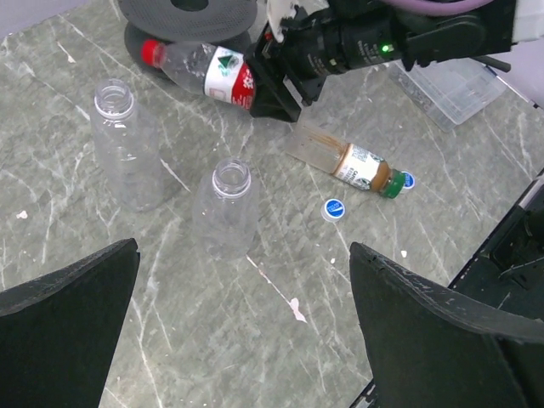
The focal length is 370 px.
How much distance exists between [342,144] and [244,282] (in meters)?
0.233

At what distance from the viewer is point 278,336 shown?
17.50 inches

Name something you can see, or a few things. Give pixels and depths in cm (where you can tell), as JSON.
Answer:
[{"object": "clear plastic box", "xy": [451, 85]}, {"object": "green cap", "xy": [393, 182], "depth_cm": 52.0}]

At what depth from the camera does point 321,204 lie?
52.7 cm

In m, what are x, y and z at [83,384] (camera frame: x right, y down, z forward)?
(-0.054, 0.052, 0.102)

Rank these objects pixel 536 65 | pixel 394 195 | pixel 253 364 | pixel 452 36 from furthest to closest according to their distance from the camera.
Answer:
pixel 536 65 → pixel 394 195 → pixel 253 364 → pixel 452 36

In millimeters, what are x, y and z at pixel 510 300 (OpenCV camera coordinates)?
(334, 135, 522)

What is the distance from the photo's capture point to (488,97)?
2.049 ft

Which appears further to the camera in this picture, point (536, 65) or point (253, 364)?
point (536, 65)

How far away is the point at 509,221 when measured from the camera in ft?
1.901

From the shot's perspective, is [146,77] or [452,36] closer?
[452,36]

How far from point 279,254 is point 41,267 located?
29.0 cm

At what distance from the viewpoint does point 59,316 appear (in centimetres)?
8.8

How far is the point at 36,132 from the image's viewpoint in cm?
48.4

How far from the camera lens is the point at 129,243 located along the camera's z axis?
0.140 m

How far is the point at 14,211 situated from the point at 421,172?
574mm

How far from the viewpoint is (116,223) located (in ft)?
1.503

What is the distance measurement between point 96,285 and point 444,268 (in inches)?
20.37
